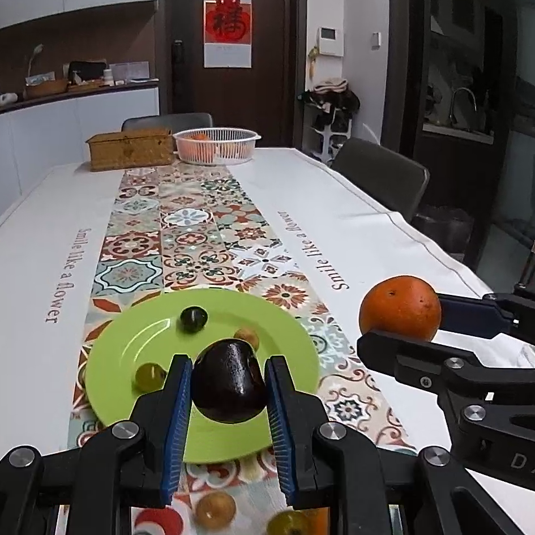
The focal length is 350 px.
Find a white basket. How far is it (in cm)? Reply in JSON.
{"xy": [214, 145], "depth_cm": 93.3}
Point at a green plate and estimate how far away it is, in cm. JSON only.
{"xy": [124, 373], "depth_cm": 31.3}
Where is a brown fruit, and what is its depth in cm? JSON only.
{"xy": [214, 510], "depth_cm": 19.2}
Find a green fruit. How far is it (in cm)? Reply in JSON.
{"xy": [287, 527], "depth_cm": 18.0}
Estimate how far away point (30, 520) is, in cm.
5.1
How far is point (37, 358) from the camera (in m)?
0.34
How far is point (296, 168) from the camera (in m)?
0.96
